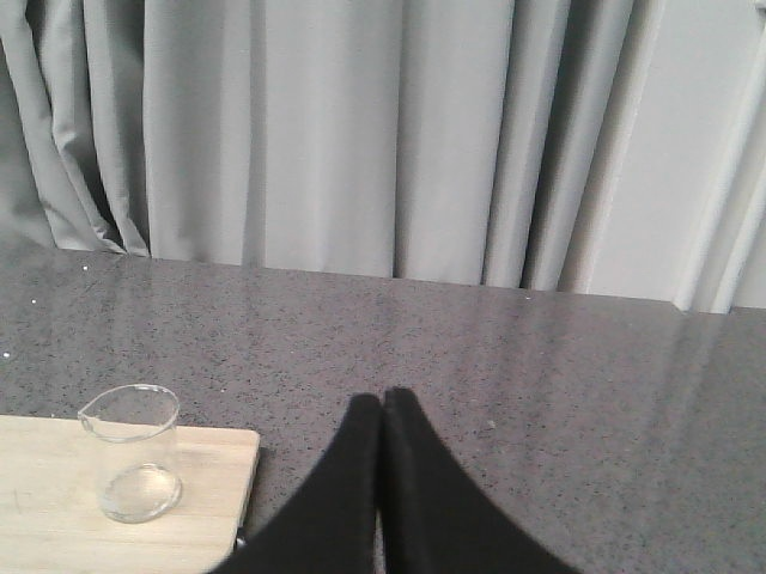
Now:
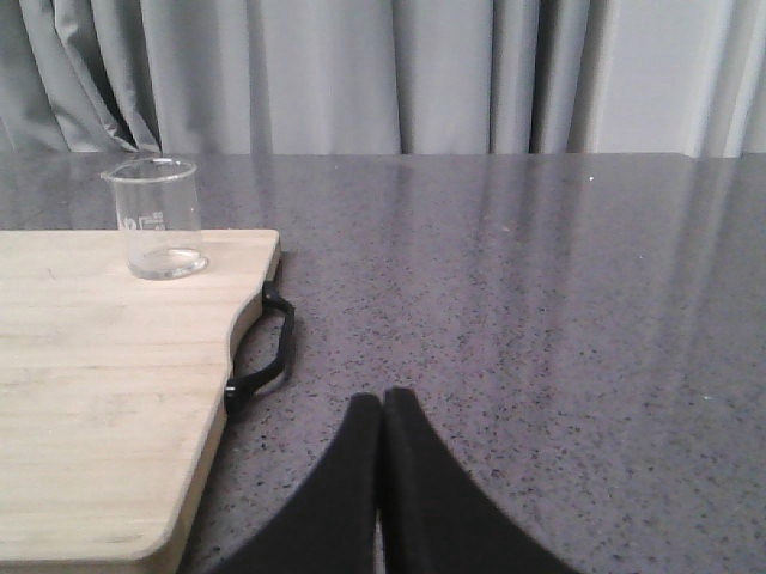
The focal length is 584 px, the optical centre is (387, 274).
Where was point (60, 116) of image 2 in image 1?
[50, 212]
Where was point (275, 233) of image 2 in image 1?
[256, 437]
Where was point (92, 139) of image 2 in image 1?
[81, 237]
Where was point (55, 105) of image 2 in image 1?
[45, 203]
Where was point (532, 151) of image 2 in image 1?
[523, 285]
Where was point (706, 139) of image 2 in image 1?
[697, 291]
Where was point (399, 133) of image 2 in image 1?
[393, 256]
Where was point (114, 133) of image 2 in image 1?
[103, 235]
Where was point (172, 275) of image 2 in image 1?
[143, 517]
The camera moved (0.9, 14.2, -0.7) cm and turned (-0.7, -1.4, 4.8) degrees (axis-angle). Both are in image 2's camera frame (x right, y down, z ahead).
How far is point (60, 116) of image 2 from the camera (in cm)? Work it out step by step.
In image 1: (50, 212)
Lens distortion: small
Corrected for the turn = (50, 212) rotated by (0.7, 1.4, -4.8) degrees = (64, 233)
Shift in y = 233 - 116 = 117 px
Pixels from centre = 233 - 274 = -41 px
Depth = (focal length × move down - pixels from centre × move ahead) / shift = (584 × 14.2 - (-41) × (-0.7)) / 117 = (8292.8 - 28.7) / 117 = 8264.1 / 117 = 70.6 cm
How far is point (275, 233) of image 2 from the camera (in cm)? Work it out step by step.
In image 1: (256, 437)
Lens distortion: small
Corrected for the turn = (256, 437) rotated by (0.7, 1.4, -4.8) degrees = (285, 438)
Shift in y = 438 - 233 = 205 px
Pixels from centre = 438 - 274 = 164 px
Depth = (focal length × move down - pixels from centre × move ahead) / shift = (584 × 14.2 - 164 × (-0.7)) / 205 = (8292.8 - (-114.8)) / 205 = 8407.6 / 205 = 41.0 cm
